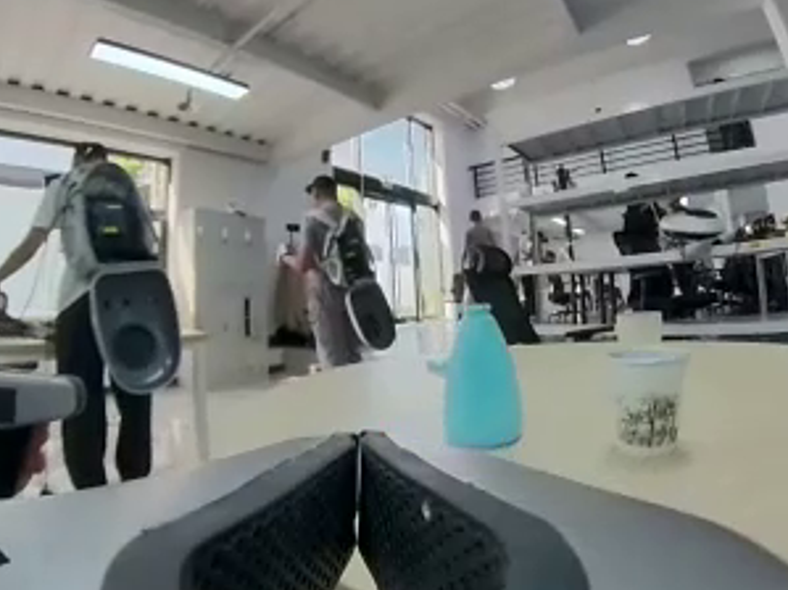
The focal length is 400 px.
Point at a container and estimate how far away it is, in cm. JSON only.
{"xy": [486, 380], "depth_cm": 37.8}
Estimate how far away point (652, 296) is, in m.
2.398
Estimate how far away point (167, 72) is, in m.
2.563
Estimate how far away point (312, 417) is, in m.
0.485
